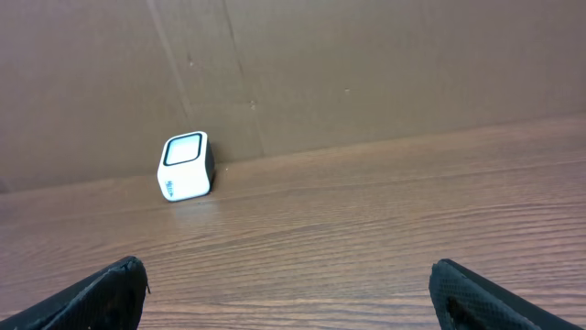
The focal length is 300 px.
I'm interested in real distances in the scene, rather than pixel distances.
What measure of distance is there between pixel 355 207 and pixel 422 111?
0.910 feet

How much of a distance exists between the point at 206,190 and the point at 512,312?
20.67 inches

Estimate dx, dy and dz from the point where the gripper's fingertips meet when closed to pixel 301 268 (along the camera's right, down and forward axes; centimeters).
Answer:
(1.3, 8.6, 24.9)

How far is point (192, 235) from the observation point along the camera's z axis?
44.6 centimetres

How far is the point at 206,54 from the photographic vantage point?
579 mm

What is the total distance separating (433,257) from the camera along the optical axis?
31.9 cm

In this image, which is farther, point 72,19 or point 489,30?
point 72,19

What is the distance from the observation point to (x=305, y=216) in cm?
43.3

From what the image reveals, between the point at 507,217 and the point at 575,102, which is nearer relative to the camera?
the point at 507,217

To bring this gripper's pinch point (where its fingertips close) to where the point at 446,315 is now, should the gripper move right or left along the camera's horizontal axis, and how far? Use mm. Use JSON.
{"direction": "right", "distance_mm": 46}

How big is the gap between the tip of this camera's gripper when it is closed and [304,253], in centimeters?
28.0

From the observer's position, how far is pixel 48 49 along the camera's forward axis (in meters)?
0.61

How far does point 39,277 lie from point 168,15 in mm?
482

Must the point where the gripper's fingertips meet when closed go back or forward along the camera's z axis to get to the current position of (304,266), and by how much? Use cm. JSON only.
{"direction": "forward", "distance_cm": 25.1}

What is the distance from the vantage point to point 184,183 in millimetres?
538

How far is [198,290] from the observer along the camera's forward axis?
1.130 ft

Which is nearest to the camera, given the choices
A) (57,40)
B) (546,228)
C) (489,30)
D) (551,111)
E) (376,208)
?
(546,228)

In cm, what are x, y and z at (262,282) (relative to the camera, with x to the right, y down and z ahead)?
(-3.2, 13.4, 33.5)

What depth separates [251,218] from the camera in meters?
0.46

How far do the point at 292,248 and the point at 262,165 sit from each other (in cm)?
27.6

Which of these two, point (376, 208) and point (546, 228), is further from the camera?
point (376, 208)

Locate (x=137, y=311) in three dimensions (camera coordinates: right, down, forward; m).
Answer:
(-0.047, 0.045, 0.091)

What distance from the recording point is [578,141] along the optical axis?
1.532 feet

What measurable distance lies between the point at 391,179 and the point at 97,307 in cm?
45.5

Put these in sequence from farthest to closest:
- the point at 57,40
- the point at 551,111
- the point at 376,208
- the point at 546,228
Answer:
1. the point at 57,40
2. the point at 551,111
3. the point at 376,208
4. the point at 546,228

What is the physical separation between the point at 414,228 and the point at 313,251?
127 mm

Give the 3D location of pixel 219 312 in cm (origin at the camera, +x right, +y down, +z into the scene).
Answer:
(-7.5, 15.6, 31.1)
